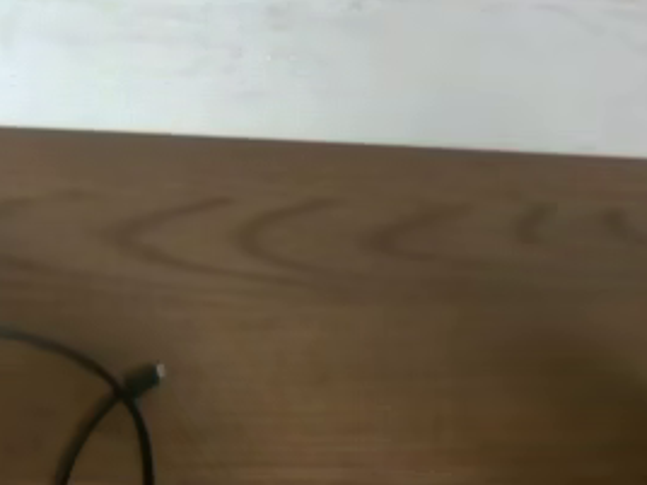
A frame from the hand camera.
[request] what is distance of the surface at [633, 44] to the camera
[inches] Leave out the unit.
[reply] 26.2
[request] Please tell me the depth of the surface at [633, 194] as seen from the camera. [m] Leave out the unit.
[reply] 0.754
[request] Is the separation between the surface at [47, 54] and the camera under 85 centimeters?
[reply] Yes.
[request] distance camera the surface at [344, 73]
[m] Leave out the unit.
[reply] 0.606
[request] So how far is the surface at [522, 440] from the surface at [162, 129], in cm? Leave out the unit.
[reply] 33.9
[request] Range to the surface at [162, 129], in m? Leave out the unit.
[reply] 0.599
